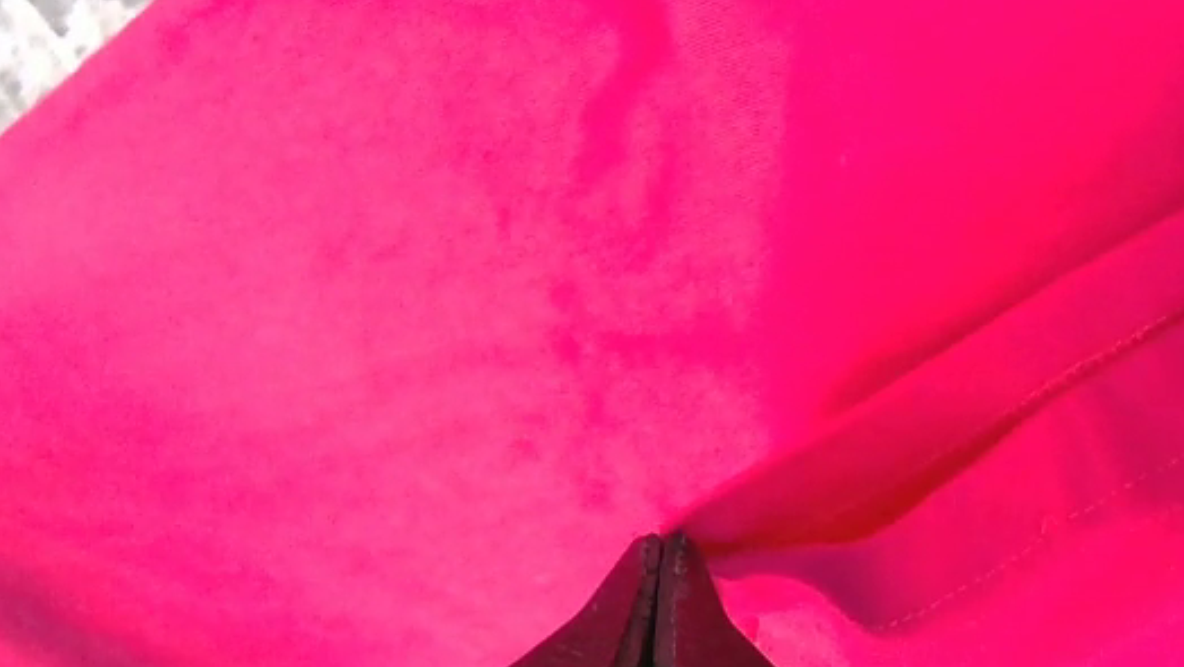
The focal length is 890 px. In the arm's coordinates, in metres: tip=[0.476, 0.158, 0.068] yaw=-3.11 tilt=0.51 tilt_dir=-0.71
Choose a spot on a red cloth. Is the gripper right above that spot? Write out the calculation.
Red cloth: pixel (941, 258)
Where the gripper would land: (762, 424)
Offset right in the image ≈ 0.032 m
Offset up in the image ≈ 0.040 m
Image right, in the arm's axes = (cos(yaw), sin(yaw)) = (cos(-3.11), sin(-3.11)) = (-1.000, -0.032)
Image up, in the arm's axes = (-sin(yaw), cos(yaw)) = (0.032, -1.000)
Move = offset right * image right + offset up * image up = 0.032 * (-1.000, -0.032) + 0.040 * (0.032, -1.000) = (-0.031, -0.041) m
Goal = tip + move = (0.476, 0.158) + (-0.031, -0.041) = (0.445, 0.117) m
Length of the move = sqrt((-0.031)^2 + (-0.041)^2) = 0.051 m
Lined up (within 0.02 m)? 0.051 >= 0.02, so no
